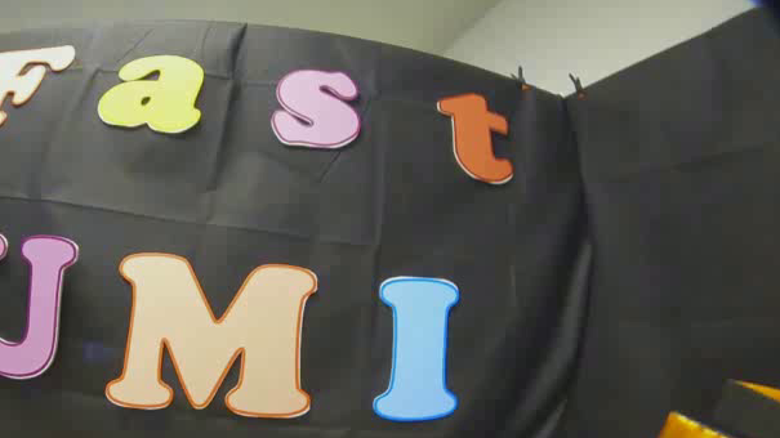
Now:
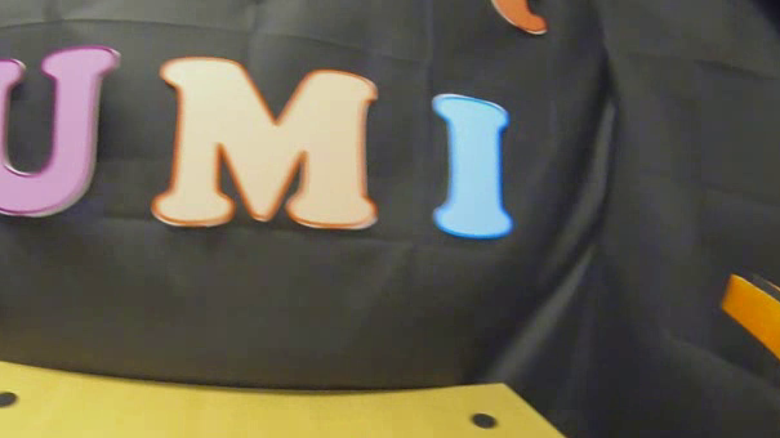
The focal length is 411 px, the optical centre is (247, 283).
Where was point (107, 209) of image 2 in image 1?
[69, 383]
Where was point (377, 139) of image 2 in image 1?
[314, 333]
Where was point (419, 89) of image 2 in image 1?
[365, 274]
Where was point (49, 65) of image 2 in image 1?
[27, 249]
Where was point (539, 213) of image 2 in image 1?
[497, 381]
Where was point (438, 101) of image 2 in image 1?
[384, 285]
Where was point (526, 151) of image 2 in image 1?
[482, 321]
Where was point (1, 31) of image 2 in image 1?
out of view
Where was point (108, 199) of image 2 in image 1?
[70, 374]
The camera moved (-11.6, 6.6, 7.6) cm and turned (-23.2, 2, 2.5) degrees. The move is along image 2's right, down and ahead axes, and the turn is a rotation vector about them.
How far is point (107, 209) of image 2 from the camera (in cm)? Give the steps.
Match in image 1: (69, 383)
Lens distortion: too large to triangulate
Depth: about 59.9 cm
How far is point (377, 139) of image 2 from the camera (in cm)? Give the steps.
Match in image 1: (314, 333)
Lens distortion: too large to triangulate
Depth: about 58.7 cm
